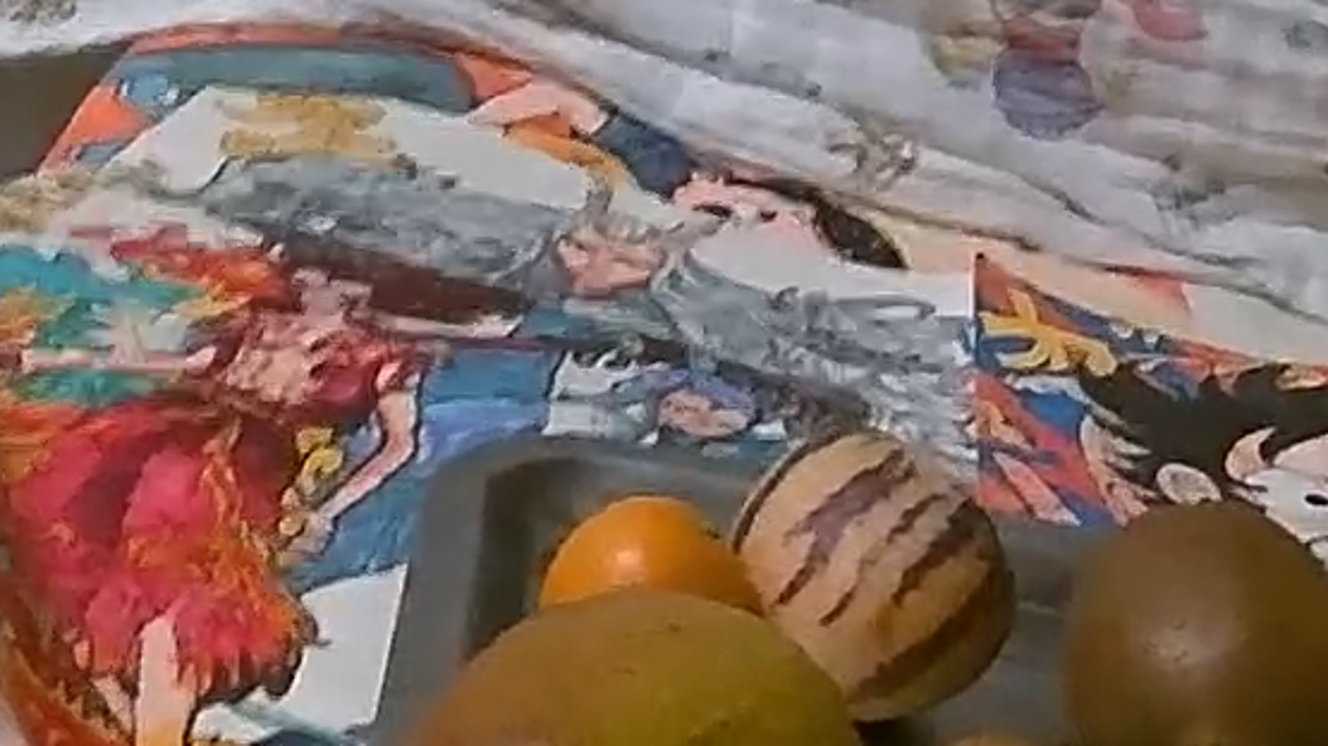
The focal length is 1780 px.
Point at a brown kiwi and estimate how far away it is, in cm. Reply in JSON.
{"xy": [1216, 696], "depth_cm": 27.5}
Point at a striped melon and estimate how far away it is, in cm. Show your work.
Pixel: (872, 555)
Edges: (784, 458), (977, 677)
Apparent size = sqrt((977 - 784)^2 + (677 - 458)^2) = 292 px
Actual size: about 5.0 cm
Distance from the camera = focal length * actual size / apparent size = 1780 * 5.0 / 292 = 30.5 cm
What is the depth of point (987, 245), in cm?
59.1
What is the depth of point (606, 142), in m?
0.580
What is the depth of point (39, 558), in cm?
30.4
